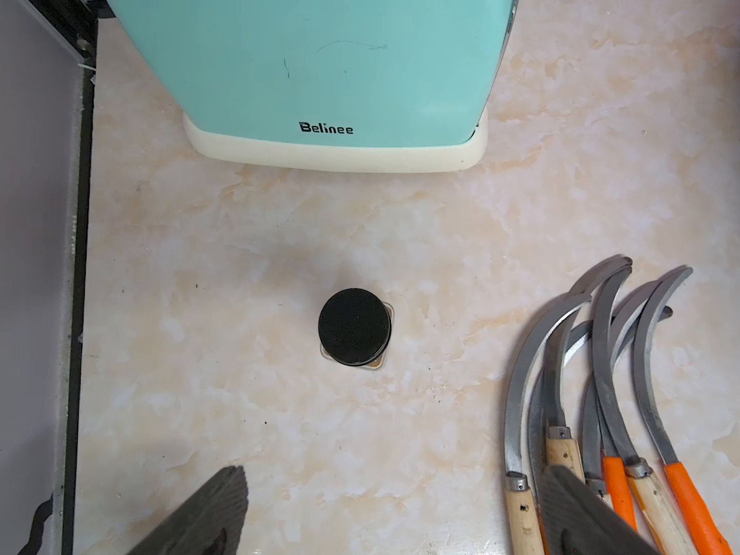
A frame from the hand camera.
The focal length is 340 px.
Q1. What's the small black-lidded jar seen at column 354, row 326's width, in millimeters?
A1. 43 mm

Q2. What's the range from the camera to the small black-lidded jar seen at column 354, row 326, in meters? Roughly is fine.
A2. 0.20 m

